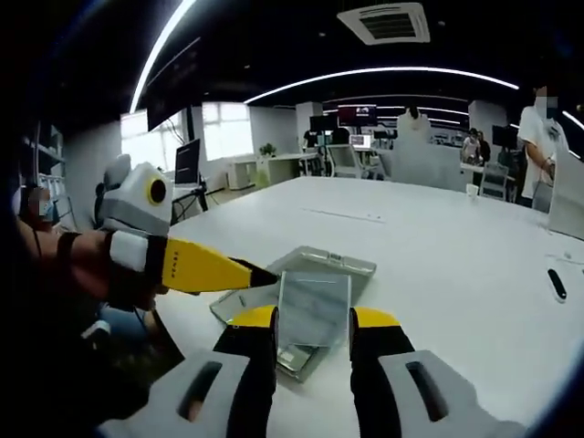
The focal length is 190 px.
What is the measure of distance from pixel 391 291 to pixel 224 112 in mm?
5962

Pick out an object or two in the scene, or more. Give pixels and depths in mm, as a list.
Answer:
- wide white desk (437,246): 394 mm
- flat grey rectangular guide fixture (319,263): 372 mm

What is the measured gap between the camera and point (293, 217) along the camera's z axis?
2.159 ft

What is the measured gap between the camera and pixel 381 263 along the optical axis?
0.374m

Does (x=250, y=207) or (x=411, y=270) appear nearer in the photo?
(x=411, y=270)

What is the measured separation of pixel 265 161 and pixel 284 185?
3.452 metres

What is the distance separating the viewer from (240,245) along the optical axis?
503 millimetres

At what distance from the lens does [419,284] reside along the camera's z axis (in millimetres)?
296

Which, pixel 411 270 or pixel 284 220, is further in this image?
pixel 284 220

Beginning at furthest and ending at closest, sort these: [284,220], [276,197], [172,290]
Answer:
[276,197] → [284,220] → [172,290]

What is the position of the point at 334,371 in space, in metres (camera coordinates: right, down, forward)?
(0.033, 0.179, 0.178)

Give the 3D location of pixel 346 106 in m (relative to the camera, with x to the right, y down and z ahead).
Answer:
(0.659, -1.917, 2.732)

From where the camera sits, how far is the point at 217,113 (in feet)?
14.536

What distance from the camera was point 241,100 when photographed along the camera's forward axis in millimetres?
4854

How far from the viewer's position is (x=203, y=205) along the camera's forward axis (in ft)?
3.289

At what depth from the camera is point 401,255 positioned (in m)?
0.389

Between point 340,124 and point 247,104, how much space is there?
3.896 meters

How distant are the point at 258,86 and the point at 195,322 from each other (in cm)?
561.0
